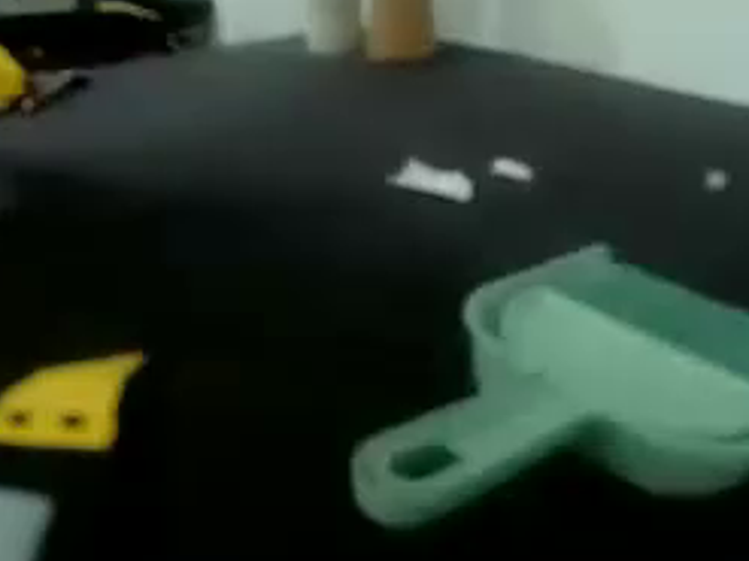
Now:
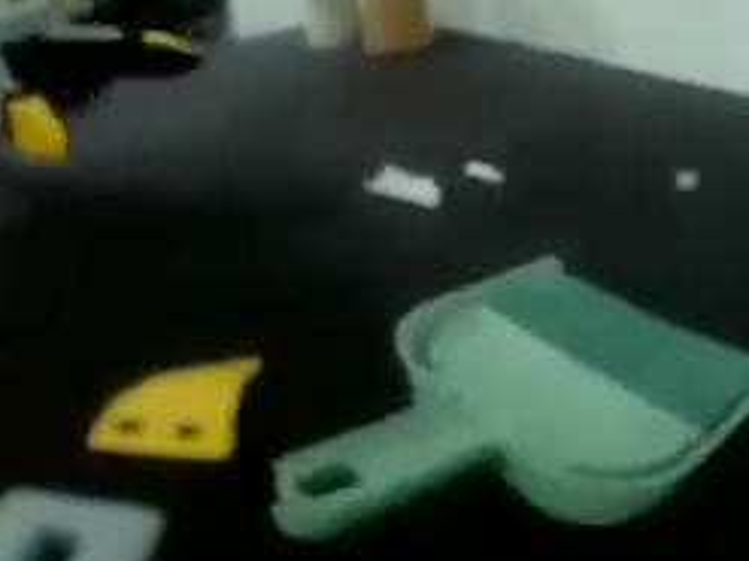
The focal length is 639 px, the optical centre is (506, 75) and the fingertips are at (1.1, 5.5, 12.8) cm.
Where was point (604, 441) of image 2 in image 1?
[704, 409]
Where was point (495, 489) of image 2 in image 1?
[577, 469]
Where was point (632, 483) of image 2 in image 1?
[730, 450]
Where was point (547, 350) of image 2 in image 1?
[621, 328]
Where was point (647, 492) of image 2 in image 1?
[743, 460]
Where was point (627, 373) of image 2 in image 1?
[705, 348]
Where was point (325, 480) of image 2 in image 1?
[421, 461]
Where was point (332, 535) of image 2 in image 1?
[433, 516]
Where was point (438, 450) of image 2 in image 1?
[533, 426]
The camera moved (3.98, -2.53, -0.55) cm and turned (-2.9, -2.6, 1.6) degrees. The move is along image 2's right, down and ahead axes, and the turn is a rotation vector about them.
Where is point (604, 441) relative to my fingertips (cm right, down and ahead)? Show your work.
Match in image 1: (704, 409)
Lens distortion: too large to triangulate
Estimated depth ≈ 19.1 cm
Right of the camera ≈ 3.4 cm
Down from the camera ≈ 12.5 cm
Offset = (right, down, depth) − fingertips = (3.4, 12.5, 19.1) − (1.1, 5.5, 12.8) = (2.3, 7.0, 6.3) cm
Between the fingers? no
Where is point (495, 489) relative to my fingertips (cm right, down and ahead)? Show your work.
Match in image 1: (577, 469)
Lens distortion: too large to triangulate
Estimated depth ≈ 19.4 cm
Right of the camera ≈ -0.4 cm
Down from the camera ≈ 14.9 cm
Offset = (right, down, depth) − fingertips = (-0.4, 14.9, 19.4) − (1.1, 5.5, 12.8) = (-1.5, 9.4, 6.6) cm
Between the fingers? no
